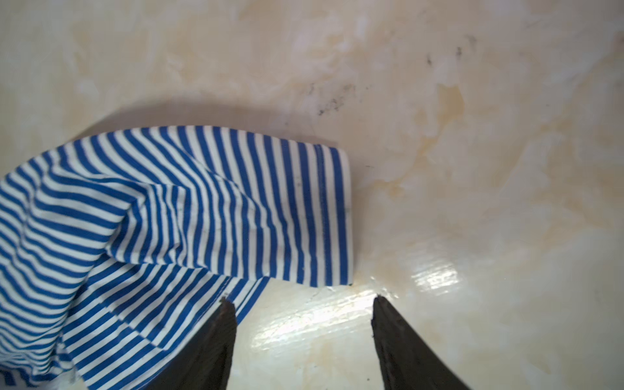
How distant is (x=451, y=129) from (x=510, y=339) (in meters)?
0.11

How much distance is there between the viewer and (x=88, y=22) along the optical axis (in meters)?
0.17

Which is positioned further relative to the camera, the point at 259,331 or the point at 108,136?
the point at 259,331

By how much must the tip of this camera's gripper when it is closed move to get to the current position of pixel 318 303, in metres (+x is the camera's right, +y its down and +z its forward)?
(0.011, 0.020, 0.046)

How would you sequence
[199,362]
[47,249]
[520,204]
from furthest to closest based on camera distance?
1. [47,249]
2. [520,204]
3. [199,362]

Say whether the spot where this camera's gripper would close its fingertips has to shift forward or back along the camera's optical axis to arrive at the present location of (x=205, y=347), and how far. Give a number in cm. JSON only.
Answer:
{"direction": "back", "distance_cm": 2.6}

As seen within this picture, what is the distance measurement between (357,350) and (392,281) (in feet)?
0.15

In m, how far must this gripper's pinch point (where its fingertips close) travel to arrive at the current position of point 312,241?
0.04

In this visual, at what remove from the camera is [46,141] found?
0.18m

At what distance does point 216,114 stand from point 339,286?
0.439 feet

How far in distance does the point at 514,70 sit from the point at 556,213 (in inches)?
2.85

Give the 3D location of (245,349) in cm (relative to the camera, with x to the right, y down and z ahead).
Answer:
(-4.1, 10.7, 15.2)

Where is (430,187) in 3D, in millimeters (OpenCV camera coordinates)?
(72, 1, 124)

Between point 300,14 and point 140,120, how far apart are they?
5.30 inches

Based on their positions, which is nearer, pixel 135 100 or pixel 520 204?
pixel 520 204

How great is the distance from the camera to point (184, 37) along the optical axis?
0.15 meters

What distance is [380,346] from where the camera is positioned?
8.9 cm

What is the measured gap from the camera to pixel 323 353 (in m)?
0.14

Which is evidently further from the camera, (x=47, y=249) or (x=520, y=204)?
(x=47, y=249)

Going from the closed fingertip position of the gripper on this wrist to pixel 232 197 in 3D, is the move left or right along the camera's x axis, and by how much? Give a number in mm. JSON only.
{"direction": "left", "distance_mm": 44}

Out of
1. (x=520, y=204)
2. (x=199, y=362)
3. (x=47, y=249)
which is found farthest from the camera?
(x=47, y=249)

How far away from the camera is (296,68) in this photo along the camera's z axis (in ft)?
0.45

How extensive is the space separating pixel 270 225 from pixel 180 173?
6.4 cm

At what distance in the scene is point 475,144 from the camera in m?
0.12

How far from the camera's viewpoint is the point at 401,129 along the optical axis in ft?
0.41

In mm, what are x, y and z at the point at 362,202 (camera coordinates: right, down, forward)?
(36, 9, 132)

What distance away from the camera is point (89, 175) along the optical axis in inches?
5.31
